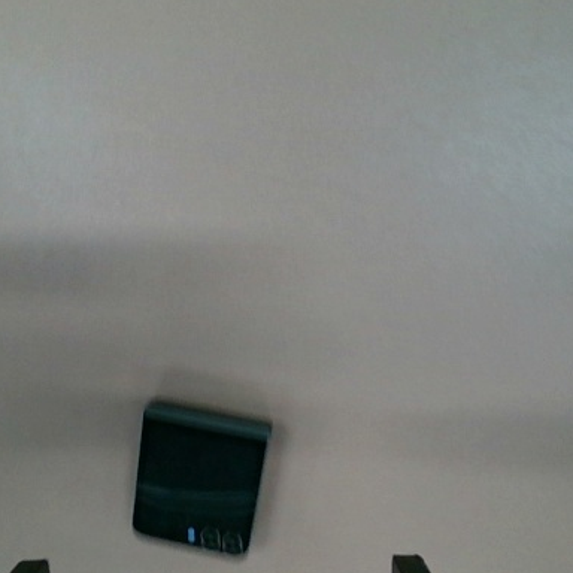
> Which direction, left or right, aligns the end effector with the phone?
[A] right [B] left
B
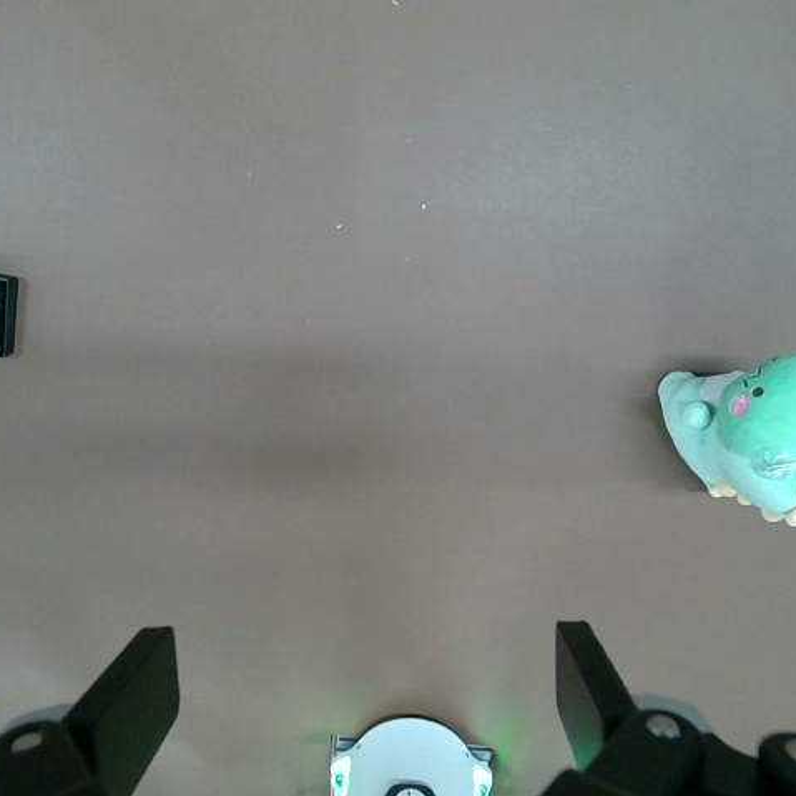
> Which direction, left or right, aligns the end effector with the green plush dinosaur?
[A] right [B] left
A
